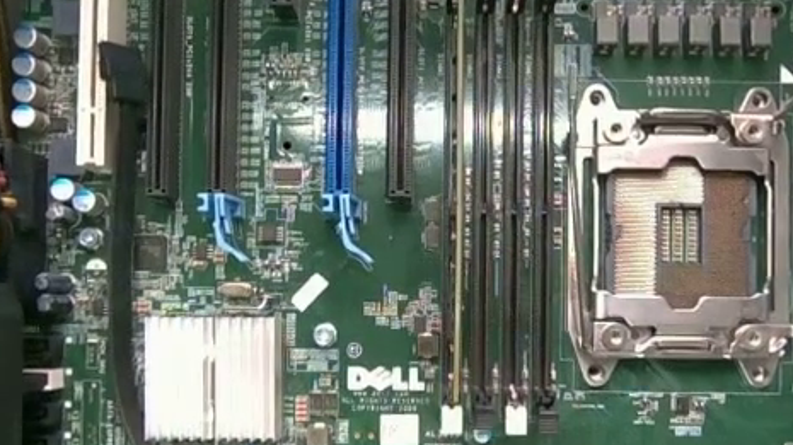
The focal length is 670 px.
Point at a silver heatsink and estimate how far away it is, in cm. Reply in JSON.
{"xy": [214, 370], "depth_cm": 22.6}
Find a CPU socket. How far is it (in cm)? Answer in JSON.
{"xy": [679, 193], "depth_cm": 22.8}
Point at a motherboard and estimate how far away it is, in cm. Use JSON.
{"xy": [493, 222], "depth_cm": 22.9}
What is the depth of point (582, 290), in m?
0.228
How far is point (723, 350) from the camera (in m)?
0.225
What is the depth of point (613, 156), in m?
0.225
